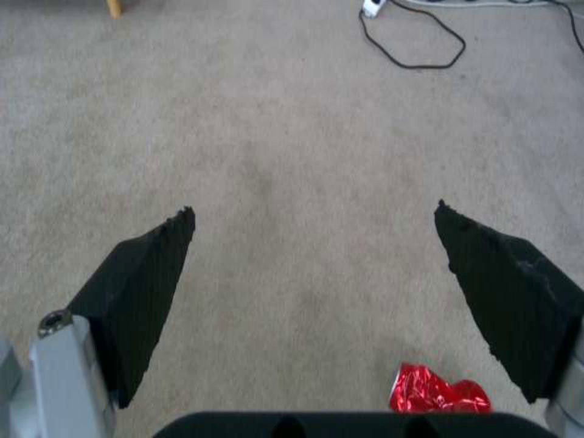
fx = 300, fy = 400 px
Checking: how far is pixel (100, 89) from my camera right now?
31.9 in
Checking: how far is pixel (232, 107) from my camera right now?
30.4 in
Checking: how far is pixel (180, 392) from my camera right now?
17.4 in
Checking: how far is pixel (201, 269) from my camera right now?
21.3 in
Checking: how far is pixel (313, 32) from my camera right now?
38.3 in
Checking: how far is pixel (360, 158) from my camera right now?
27.0 in
